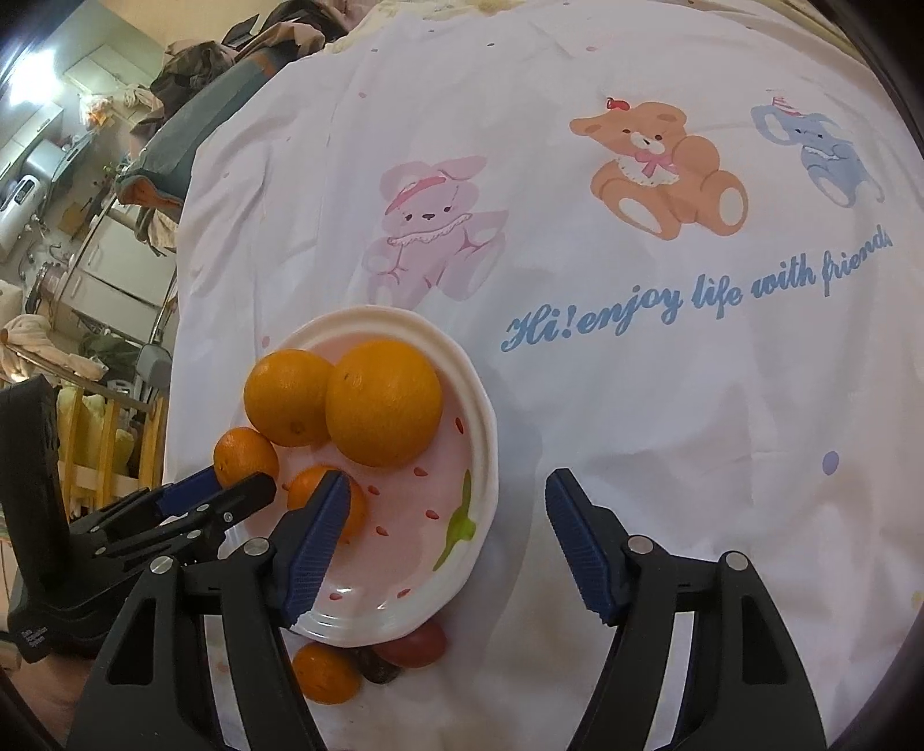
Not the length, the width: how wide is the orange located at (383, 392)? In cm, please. 5.7 centimeters
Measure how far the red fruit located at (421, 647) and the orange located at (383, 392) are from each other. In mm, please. 126 millimeters
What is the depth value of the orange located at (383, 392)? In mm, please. 157 millimeters
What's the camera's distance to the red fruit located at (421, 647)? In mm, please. 137 millimeters
